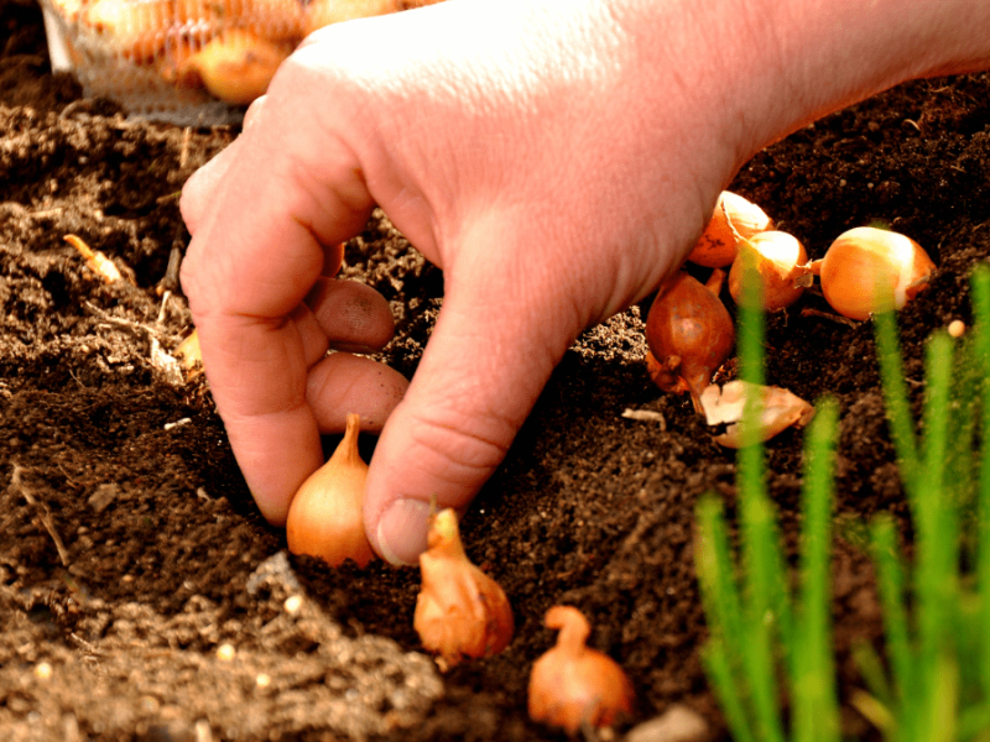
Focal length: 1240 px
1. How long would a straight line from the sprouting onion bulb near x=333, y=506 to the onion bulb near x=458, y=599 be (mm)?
~48mm
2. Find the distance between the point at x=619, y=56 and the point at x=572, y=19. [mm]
About 13mm.
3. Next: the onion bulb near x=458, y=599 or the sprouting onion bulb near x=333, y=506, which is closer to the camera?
The onion bulb, by the look of it.
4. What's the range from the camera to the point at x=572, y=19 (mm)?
That's 259mm.
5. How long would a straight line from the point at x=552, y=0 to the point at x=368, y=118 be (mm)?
That's roughly 48mm.
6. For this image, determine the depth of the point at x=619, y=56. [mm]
That's 256mm.
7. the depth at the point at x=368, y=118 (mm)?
Depth: 248mm.
